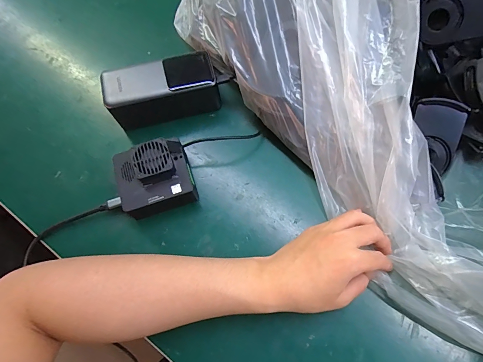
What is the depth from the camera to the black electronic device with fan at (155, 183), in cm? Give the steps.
Edge pixels: (117, 188), (189, 165)
Real span parallel to the image plane ≈ 8.5 cm
Apparent span = sqrt((189 - 117)^2 + (188 - 165)^2) = 76 px
Focal length ≈ 300 px
Depth = focal length * real span / apparent span = 300 * 8.5 / 76 = 33.6 cm
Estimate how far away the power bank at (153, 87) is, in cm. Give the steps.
Edge pixels: (103, 103), (217, 79)
Real span parallel to the image plane ≈ 14.5 cm
Apparent span = sqrt((217 - 103)^2 + (103 - 79)^2) = 116 px
Depth = focal length * real span / apparent span = 300 * 14.5 / 116 = 37.5 cm
